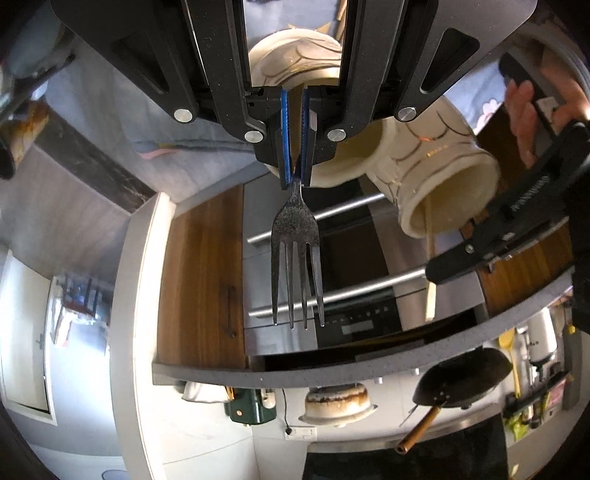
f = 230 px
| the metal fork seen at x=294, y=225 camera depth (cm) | 14.4 |
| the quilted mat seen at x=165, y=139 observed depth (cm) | 20.9 |
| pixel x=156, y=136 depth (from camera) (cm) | 20.2 |
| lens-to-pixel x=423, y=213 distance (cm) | 14.6 |
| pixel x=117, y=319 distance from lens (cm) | 69.8 |
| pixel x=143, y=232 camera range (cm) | 85.8 |
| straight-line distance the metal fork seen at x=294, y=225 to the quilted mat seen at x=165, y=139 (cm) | 18.8 |
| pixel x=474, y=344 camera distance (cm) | 29.8 |
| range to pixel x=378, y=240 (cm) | 51.9 |
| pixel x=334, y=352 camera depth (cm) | 49.9 |
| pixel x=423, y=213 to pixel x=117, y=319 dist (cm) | 107.3 |
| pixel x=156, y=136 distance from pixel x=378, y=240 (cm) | 49.2 |
